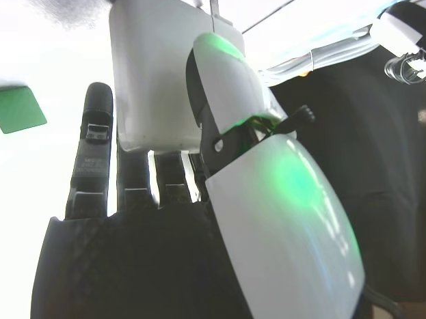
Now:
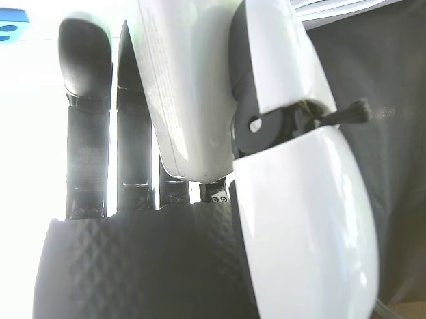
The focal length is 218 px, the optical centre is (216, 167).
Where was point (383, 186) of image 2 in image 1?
[405, 183]
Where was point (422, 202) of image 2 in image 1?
out of view
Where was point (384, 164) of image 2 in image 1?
[404, 163]
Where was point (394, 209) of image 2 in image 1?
[418, 204]
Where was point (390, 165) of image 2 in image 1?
[410, 163]
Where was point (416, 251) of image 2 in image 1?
out of view
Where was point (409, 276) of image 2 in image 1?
out of view
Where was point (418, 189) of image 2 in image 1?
out of view
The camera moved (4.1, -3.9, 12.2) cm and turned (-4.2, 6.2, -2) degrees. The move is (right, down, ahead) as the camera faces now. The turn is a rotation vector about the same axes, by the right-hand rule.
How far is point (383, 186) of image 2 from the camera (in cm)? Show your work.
In image 1: (405, 183)
Lens distortion: too large to triangulate
Estimated depth ≈ 66.6 cm
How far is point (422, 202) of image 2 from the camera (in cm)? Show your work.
In image 1: out of view, so can't triangulate
Estimated depth ≈ 62.3 cm
